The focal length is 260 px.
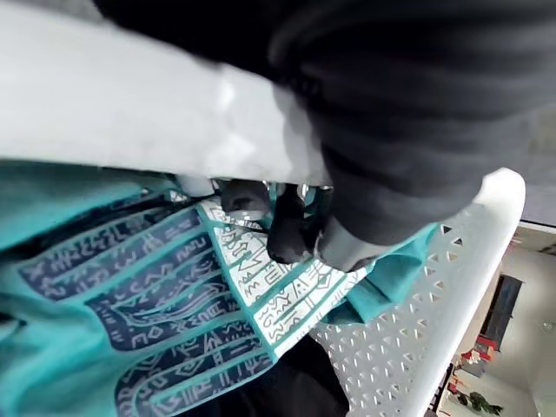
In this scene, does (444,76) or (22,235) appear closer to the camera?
(444,76)

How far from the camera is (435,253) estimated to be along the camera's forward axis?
0.169 meters

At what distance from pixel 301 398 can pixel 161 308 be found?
18.2 centimetres

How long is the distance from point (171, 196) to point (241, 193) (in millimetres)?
46

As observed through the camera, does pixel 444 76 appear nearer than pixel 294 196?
Yes

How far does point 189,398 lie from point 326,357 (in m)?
0.179

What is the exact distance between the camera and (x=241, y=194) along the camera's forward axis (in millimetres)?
80

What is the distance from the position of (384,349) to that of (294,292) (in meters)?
0.136

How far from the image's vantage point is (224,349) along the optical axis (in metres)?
0.115

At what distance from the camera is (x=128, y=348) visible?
0.368ft

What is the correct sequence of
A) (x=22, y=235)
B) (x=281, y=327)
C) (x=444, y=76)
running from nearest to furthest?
(x=444, y=76) < (x=22, y=235) < (x=281, y=327)

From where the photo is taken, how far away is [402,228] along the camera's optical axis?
0.203ft

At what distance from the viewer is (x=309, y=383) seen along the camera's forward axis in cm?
23.7

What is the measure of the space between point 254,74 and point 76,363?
0.136m

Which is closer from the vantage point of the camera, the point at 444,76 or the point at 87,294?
the point at 444,76

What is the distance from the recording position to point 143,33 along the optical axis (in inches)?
2.22

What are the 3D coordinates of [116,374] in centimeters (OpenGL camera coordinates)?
(-6.7, -6.3, -10.6)

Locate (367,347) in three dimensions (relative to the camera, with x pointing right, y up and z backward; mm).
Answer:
(71, -109, -224)

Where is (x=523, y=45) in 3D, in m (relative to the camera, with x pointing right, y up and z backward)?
(0.029, 0.021, -0.031)

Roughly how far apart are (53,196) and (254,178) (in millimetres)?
78

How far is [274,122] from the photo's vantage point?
62mm

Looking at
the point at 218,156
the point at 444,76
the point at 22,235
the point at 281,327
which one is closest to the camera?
the point at 444,76

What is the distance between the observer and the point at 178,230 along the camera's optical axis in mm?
109
